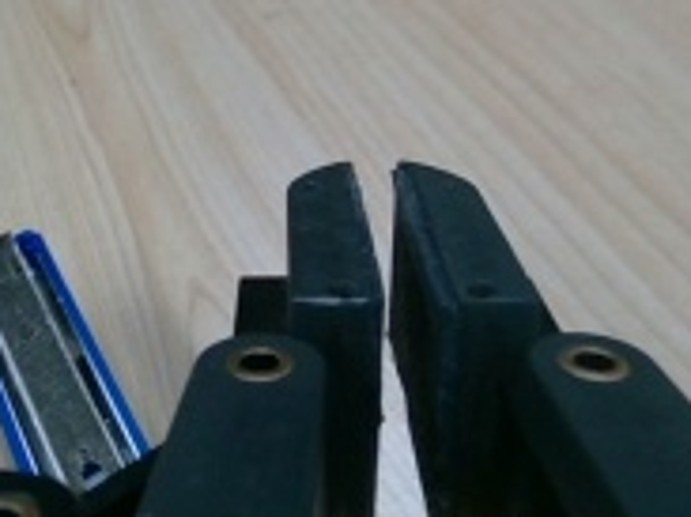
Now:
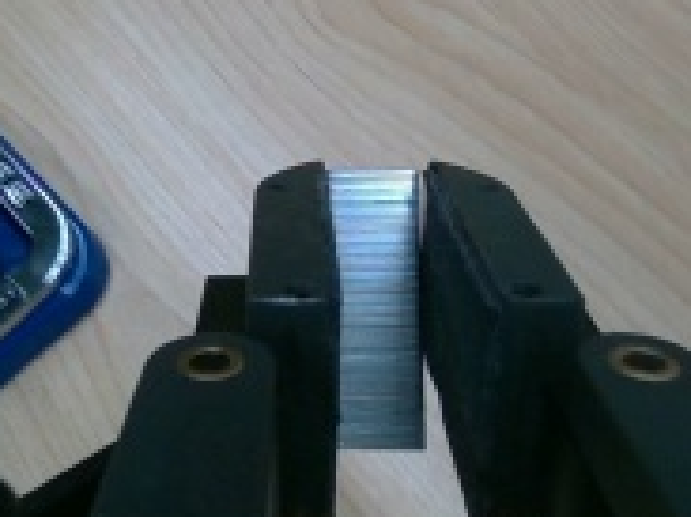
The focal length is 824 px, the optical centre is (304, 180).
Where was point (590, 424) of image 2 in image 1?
on the gripper
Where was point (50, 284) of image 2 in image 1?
out of view
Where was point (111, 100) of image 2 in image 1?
out of view
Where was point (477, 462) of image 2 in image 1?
on the gripper
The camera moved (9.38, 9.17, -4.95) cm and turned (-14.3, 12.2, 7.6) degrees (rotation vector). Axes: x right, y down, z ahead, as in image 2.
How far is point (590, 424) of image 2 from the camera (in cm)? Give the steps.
Same point in image 1: it moves with the camera, so can't triangulate
Depth: about 6.7 cm
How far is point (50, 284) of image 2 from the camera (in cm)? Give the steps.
Same point in image 1: out of view, so can't triangulate
Depth: about 18.3 cm
